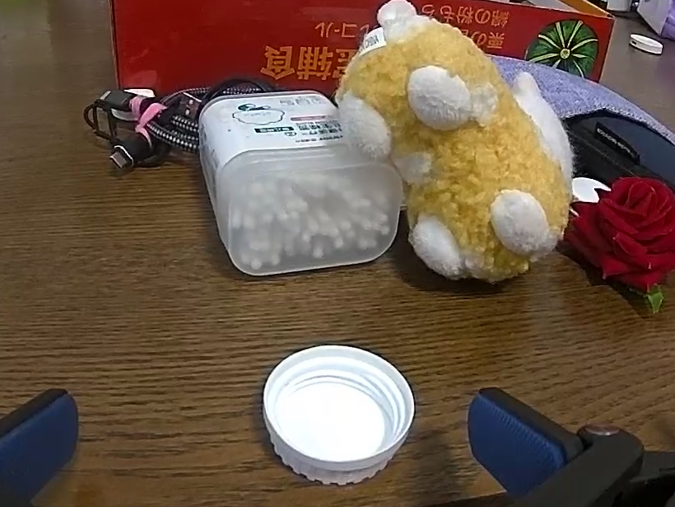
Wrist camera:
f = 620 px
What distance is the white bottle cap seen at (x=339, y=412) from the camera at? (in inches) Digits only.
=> 6.6
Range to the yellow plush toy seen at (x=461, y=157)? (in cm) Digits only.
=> 19.9
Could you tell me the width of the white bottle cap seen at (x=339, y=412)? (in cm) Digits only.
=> 4.2
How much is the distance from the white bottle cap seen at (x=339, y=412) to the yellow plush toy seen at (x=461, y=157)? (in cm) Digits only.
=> 9.3
